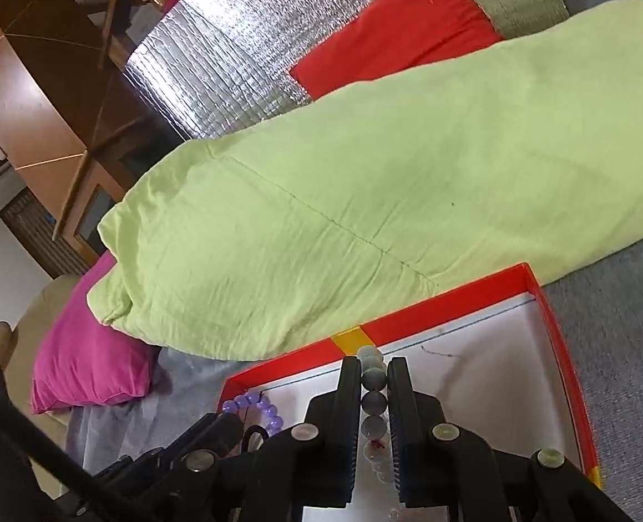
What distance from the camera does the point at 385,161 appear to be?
8.00 inches

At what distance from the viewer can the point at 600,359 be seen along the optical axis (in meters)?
0.12

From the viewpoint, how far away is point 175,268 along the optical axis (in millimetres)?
294

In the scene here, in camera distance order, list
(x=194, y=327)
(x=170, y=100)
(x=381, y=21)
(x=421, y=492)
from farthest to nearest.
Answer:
(x=170, y=100) > (x=381, y=21) > (x=194, y=327) > (x=421, y=492)

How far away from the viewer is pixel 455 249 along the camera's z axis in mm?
198

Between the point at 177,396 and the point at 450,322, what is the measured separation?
16.58 inches

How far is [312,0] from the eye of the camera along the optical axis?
588mm

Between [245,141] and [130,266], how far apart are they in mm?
194

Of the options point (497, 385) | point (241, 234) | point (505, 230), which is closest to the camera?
point (497, 385)

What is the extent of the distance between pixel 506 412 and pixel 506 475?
0.09 metres

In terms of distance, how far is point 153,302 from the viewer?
0.32 m

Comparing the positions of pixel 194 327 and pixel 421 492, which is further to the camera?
pixel 194 327

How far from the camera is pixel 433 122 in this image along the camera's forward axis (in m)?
0.19

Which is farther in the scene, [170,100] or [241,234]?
[170,100]

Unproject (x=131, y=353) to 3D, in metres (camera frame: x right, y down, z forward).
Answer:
(-0.294, 0.134, 0.448)

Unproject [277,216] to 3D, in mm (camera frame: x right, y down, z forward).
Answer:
(-31, -31, 239)

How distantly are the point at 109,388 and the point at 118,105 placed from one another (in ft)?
2.55

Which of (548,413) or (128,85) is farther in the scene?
(128,85)

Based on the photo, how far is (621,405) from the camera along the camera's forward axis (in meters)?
0.10

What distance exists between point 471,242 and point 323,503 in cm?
17.0

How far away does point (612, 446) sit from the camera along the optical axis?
89mm

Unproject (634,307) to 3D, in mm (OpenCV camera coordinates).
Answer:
(161, 23, 120)

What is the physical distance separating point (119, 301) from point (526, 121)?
46.3cm
